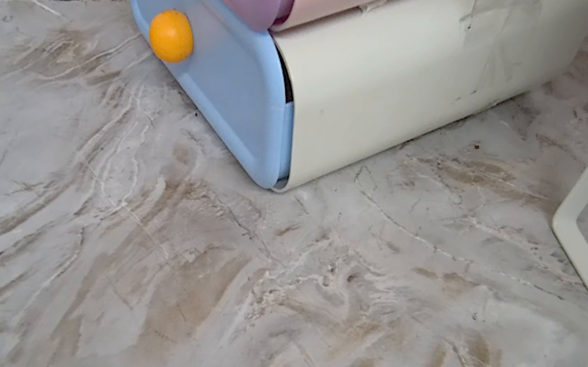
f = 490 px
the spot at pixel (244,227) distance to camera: 0.238 m
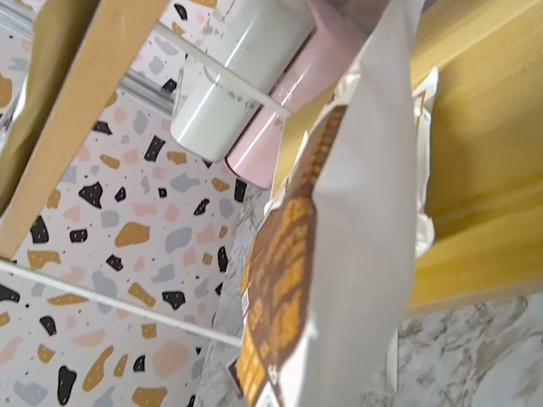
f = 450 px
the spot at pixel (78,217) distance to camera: 0.761 m
